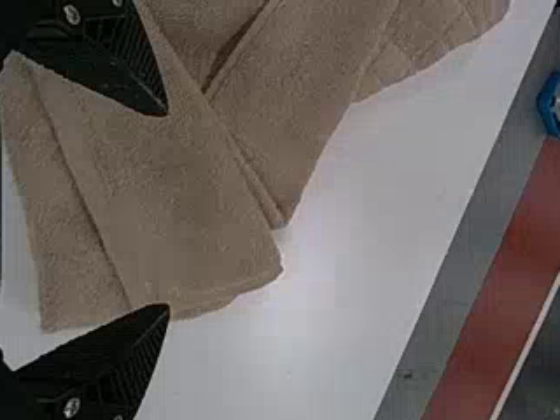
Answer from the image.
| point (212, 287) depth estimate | 26 centimeters |
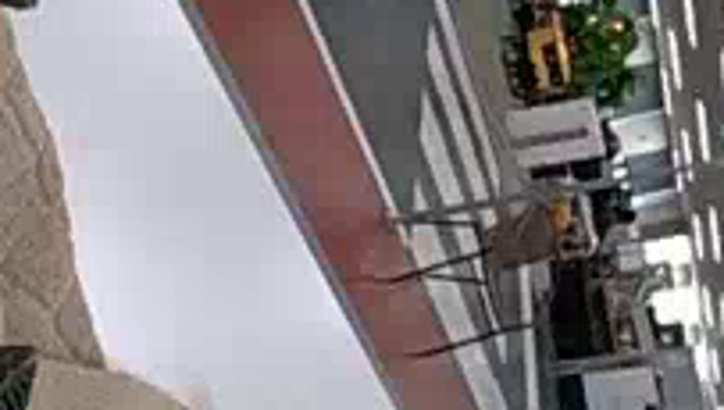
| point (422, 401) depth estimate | 375 centimeters |
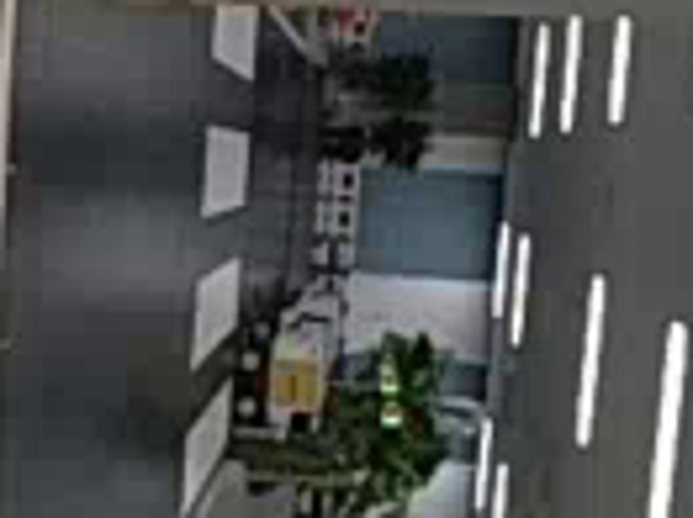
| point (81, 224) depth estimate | 404 centimeters |
